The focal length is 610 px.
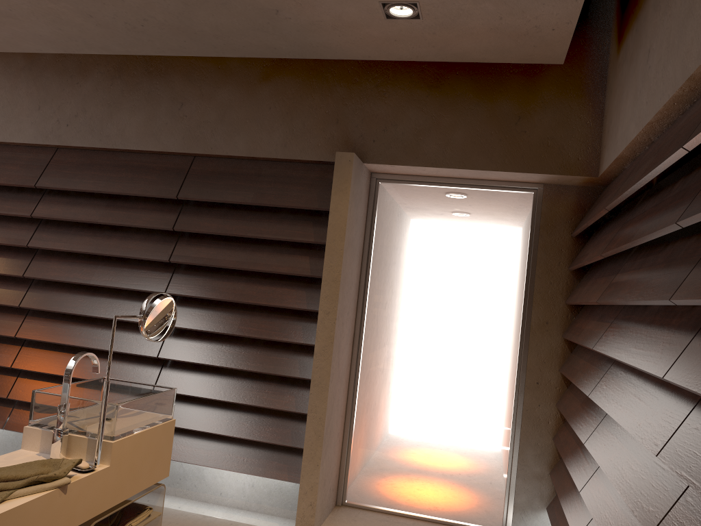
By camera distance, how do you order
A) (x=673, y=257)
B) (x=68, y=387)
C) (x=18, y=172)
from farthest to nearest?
1. (x=18, y=172)
2. (x=68, y=387)
3. (x=673, y=257)

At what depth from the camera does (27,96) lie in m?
3.96

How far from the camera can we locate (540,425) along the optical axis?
3.39 m

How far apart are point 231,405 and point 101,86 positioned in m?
2.16

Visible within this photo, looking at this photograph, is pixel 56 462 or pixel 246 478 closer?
pixel 56 462

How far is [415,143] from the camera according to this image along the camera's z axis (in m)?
3.39

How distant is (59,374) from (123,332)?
47 centimetres

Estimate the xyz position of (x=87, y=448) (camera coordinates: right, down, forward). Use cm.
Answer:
(-89, 63, 205)

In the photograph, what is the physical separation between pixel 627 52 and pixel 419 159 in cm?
114

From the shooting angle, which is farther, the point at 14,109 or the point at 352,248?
the point at 14,109

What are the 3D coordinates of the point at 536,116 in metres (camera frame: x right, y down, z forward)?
(1.00, -0.78, 3.26)

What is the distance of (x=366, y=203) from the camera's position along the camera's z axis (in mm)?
3635

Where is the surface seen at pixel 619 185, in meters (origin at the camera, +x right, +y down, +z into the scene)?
(1.13, -0.33, 2.55)

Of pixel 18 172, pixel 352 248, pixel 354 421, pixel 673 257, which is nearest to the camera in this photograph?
pixel 673 257

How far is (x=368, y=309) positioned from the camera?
3667 mm

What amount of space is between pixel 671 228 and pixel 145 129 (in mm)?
3130

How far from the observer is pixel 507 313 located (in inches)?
137

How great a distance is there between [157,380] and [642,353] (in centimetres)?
273

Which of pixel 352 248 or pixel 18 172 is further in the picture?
pixel 18 172

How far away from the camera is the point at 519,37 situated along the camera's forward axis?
9.04ft

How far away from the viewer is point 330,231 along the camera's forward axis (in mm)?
3201

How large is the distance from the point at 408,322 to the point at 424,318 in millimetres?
102

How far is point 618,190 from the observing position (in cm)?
244
